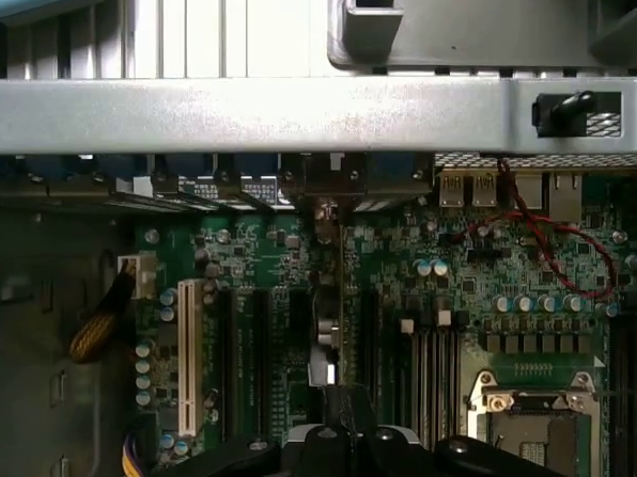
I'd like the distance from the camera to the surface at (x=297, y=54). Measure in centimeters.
26.2 cm
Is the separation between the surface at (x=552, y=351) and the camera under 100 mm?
No
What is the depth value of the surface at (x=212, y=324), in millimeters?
243 mm
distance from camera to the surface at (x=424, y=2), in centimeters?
25.8 cm
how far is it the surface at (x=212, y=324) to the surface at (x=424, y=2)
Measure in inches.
9.2 in
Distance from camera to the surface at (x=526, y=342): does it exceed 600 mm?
No
